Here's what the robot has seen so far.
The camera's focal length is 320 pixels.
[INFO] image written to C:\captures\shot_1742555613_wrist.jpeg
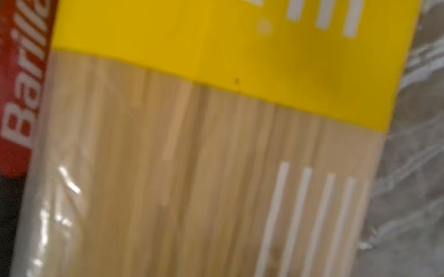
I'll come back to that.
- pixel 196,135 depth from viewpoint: 59 millimetres.
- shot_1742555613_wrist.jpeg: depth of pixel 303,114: 67 millimetres.
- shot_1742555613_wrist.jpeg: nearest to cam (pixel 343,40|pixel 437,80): Pixel 343,40.
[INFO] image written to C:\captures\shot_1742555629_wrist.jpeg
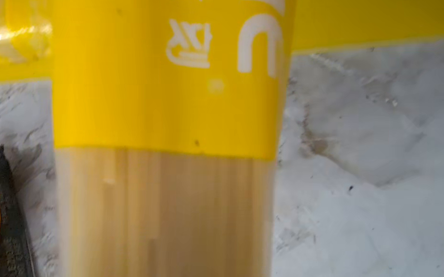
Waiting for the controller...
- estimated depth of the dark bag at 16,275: 293 millimetres.
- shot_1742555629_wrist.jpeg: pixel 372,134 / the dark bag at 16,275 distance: 355 millimetres.
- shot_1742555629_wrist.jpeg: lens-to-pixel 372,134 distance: 283 millimetres.
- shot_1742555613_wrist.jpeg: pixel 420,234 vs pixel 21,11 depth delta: 50 millimetres.
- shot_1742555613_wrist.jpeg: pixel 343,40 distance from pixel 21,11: 61 millimetres.
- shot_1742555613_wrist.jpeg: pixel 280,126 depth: 65 millimetres.
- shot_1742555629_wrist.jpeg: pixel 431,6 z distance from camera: 280 millimetres.
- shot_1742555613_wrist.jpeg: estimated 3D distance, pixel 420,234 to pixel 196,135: 80 millimetres.
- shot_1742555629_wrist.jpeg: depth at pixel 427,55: 285 millimetres.
